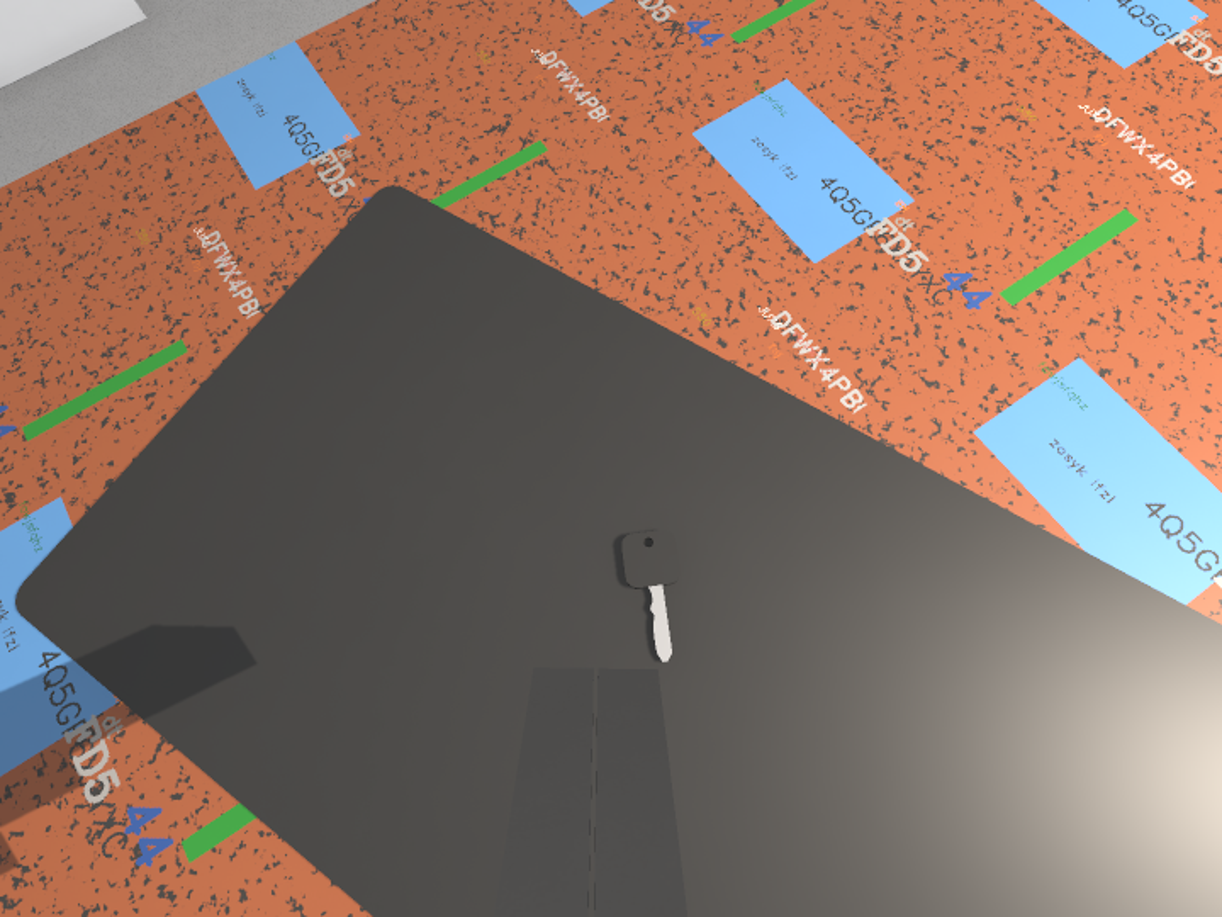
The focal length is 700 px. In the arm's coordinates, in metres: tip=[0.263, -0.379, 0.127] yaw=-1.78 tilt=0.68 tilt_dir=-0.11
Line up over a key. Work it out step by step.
Key: at (654, 576)
Where the gripper would land if lowered straight down: (619, 702)
Gap right in the picture ≈ 0.013 m
Gap up in the picture ≈ 0.047 m
Picture right, in the arm's axes = (cos(yaw), sin(yaw)) = (cos(-1.78), sin(-1.78)) = (-0.208, -0.978)
Picture up, in the arm's axes = (-sin(yaw), cos(yaw)) = (0.978, -0.208)
Move = gap right · picture right + gap up · picture up = 0.013 · (-0.208, -0.978) + 0.047 · (0.978, -0.208) = (0.043, -0.022) m
Goal = tip + move = (0.263, -0.379) + (0.043, -0.022) = (0.306, -0.401) m
Length of the move = √(0.043² + (-0.022)²) = 0.048 m
Lined up already (within 0.02 m)? 0.048 ≥ 0.02, so no
